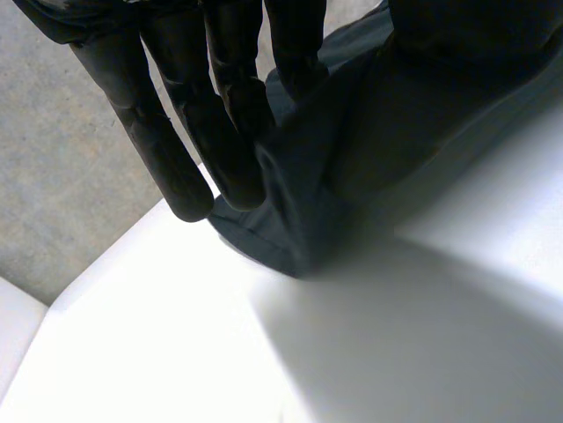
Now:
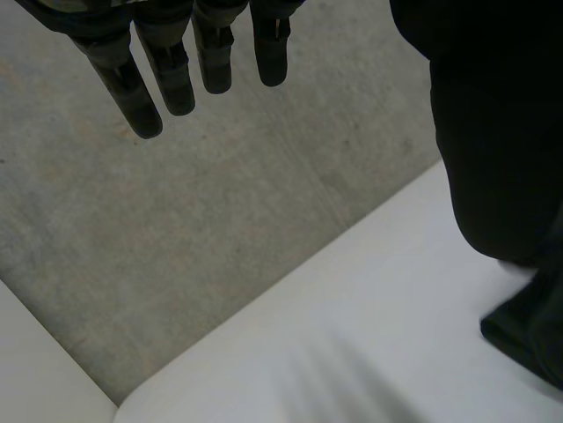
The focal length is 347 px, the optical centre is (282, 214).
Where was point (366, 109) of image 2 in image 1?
out of view
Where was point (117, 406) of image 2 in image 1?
[48, 306]
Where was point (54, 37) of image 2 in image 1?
out of view
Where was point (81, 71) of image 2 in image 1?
out of view
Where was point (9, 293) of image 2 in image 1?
out of view
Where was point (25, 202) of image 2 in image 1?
out of view
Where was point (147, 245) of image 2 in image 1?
[42, 130]
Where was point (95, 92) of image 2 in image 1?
out of view
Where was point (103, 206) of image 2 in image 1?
out of view
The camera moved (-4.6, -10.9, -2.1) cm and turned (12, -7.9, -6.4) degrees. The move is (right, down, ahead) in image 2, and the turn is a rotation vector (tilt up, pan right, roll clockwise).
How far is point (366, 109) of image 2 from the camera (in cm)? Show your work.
In image 1: out of view, so can't triangulate
Depth ≈ 71.5 cm
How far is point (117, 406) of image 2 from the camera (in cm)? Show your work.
In image 1: (48, 306)
Lens distortion: small
Without the rotation = (48, 306) rotated by (-12, 7.9, 6.4) degrees = (86, 353)
Parallax in y = 353 - 406 = -53 px
Pixels from centre = 353 - 214 = 139 px
Depth = (focal length * move down - pixels from centre * move ahead) / parallax = (347 * (-10.9) - 139 * (-2.1)) / (-53) = (-3782.3 - (-291.9)) / (-53) = -3490.4 / (-53) = 65.9 cm
